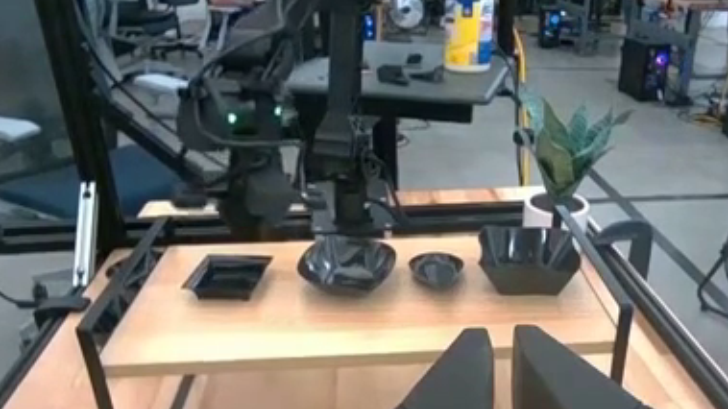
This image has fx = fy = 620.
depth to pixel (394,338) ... 48.7 cm
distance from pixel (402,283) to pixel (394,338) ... 8.6 cm
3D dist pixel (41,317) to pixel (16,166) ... 113.9 cm
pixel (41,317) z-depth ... 80.0 cm
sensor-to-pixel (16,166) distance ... 178.5 cm
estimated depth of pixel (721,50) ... 458.7 cm
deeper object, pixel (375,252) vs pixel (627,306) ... pixel (375,252)
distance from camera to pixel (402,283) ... 56.5 cm
